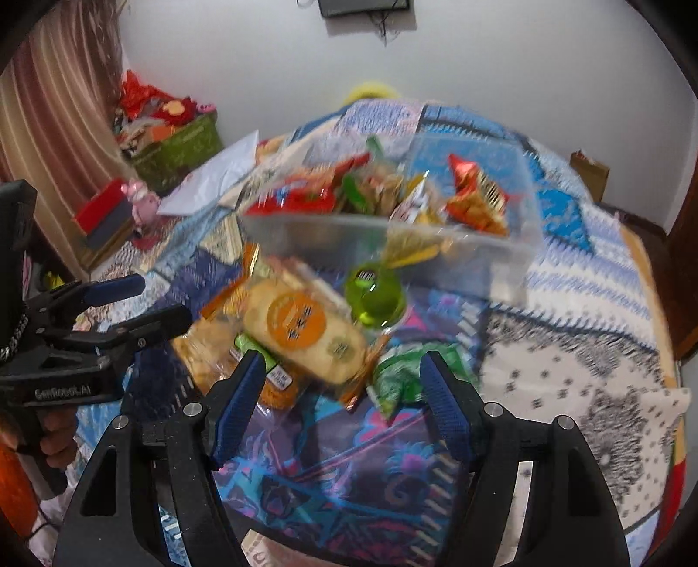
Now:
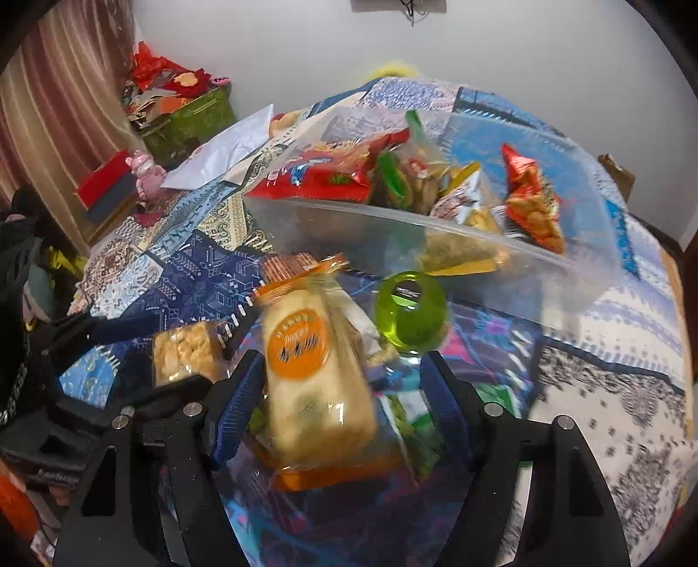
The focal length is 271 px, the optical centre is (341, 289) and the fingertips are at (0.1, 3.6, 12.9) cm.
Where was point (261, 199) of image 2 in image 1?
[254, 218]
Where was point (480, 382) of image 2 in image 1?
[432, 343]
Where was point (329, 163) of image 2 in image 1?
[305, 185]
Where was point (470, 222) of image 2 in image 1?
[416, 221]
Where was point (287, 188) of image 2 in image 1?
[274, 208]
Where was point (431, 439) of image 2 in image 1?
[391, 380]
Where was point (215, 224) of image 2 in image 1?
[214, 242]
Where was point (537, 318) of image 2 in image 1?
[486, 294]
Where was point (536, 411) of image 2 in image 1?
[486, 364]
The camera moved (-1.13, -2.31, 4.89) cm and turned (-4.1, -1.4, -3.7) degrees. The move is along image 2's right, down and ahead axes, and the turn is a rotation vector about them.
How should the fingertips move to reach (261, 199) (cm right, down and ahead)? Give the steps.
Match in image 1: (254, 218)
Lens distortion: small
Without the rotation = (254, 218) rotated by (4.1, 1.4, 3.7) degrees = (265, 192)
Shift in y = 192 - 199 = -7 px, too small to triangulate
Estimated depth: about 17.4 cm
Right of the camera: about -5.5 cm
Down from the camera: about -6.2 cm
From the fingertips = (right, down, depth) - fingertips = (-5.5, -6.2, 17.4) - (0.1, 3.6, 12.9) = (-5.6, -9.8, 4.5) cm
Between the fingers? no
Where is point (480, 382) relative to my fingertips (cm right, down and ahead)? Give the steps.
Match in image 1: (432, 343)
Lens distortion: too large to triangulate
Estimated depth: about 13.4 cm
Right of the camera: about 8.0 cm
Down from the camera: about 5.3 cm
From the fingertips = (right, down, depth) - fingertips = (8.0, 5.3, 13.4) - (0.1, 3.6, 12.9) = (7.9, 1.7, 0.5) cm
Between the fingers? no
